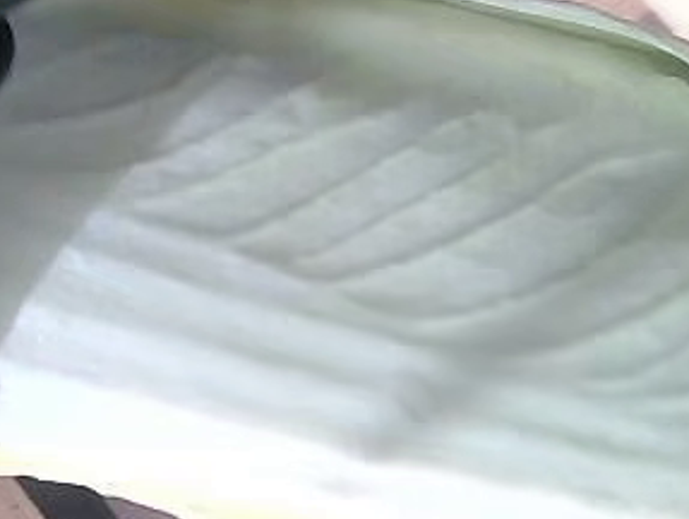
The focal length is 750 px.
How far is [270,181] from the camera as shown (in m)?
0.094

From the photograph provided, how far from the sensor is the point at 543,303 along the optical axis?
0.112 metres

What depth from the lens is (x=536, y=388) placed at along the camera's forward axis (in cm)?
11.9

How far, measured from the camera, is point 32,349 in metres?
0.091

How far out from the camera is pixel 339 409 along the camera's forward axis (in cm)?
9.7

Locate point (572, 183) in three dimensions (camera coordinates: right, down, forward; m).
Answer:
(0.029, -0.010, 0.105)

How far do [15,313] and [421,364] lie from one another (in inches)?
2.07

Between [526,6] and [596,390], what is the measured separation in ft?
0.191

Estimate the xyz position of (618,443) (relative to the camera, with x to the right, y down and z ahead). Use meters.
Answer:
(0.042, 0.028, 0.124)

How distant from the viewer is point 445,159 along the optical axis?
9.9 centimetres

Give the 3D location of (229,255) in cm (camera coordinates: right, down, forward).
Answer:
(-1.4, 0.0, 9.3)

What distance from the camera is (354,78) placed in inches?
3.79

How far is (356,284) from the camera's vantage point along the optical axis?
0.096 meters

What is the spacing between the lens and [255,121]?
9.4 centimetres

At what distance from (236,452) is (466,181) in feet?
0.151

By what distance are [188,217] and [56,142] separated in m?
0.018

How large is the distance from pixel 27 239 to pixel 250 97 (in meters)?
0.033
